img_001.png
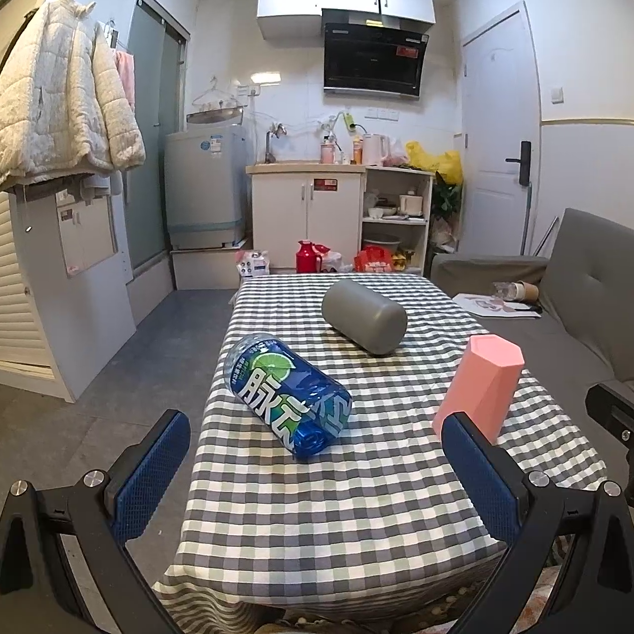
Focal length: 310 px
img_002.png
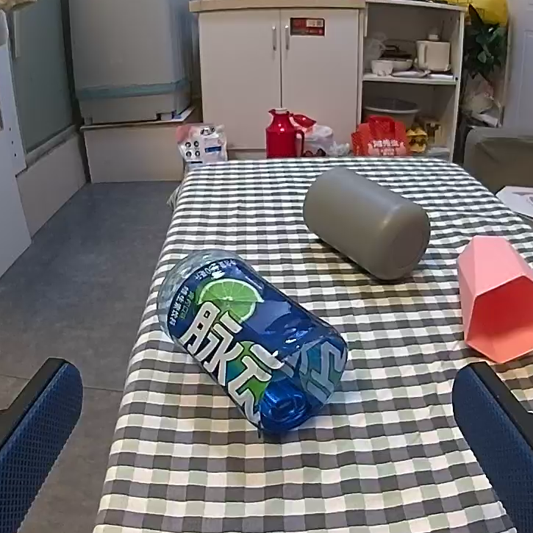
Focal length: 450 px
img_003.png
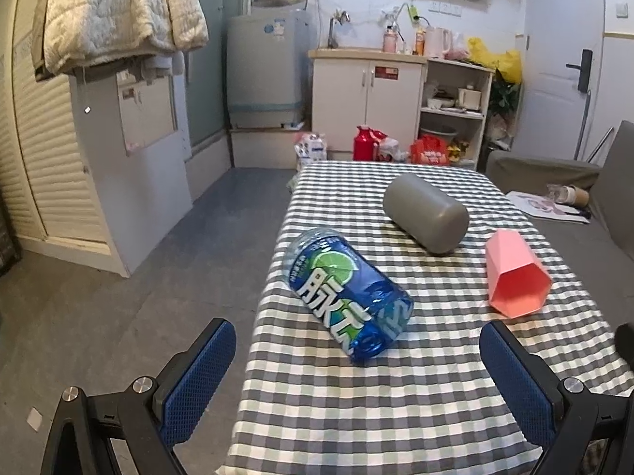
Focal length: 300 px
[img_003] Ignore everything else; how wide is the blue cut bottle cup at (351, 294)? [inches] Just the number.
2.4

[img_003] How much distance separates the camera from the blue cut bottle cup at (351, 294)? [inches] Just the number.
8.3

